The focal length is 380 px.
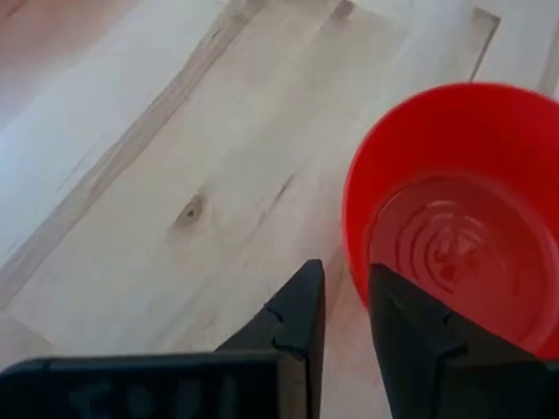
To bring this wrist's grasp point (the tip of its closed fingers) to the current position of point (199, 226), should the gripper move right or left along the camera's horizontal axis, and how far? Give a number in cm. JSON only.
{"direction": "left", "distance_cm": 5.4}

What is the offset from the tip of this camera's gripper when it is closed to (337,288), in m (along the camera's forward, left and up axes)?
(0.046, -0.003, -0.012)

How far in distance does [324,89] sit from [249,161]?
0.06 metres

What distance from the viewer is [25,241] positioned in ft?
0.52

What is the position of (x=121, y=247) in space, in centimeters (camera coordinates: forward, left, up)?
(15.8, 6.3, -1.5)

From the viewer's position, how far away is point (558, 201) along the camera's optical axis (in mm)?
152

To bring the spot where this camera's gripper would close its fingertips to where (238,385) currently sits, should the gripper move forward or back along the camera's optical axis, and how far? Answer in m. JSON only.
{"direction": "back", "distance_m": 0.071}

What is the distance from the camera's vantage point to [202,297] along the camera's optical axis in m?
0.15

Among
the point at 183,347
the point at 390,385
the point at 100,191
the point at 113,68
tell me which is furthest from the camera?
the point at 113,68

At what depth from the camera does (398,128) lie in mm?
139

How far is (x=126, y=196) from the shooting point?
0.546ft

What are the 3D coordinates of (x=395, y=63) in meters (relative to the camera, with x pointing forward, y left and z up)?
(0.199, -0.063, 0.079)

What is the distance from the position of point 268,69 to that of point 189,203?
8.1 cm

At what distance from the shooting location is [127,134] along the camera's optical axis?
0.18 meters

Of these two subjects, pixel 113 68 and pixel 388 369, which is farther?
pixel 113 68

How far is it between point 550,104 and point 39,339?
0.689ft

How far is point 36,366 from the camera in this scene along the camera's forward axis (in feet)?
0.12

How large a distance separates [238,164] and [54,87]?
0.09 m

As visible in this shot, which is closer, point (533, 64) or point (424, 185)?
point (424, 185)

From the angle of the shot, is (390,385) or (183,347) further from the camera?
(183,347)

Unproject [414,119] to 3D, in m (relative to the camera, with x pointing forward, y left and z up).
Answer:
(0.141, -0.052, 0.035)

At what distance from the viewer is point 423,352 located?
6.4 cm

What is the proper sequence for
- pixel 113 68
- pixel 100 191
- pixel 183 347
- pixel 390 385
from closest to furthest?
pixel 390 385 < pixel 183 347 < pixel 100 191 < pixel 113 68

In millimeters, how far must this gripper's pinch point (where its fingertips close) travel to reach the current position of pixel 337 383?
56

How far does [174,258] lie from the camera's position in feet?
0.51

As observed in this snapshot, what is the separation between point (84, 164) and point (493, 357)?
0.559ft

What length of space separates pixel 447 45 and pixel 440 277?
136mm
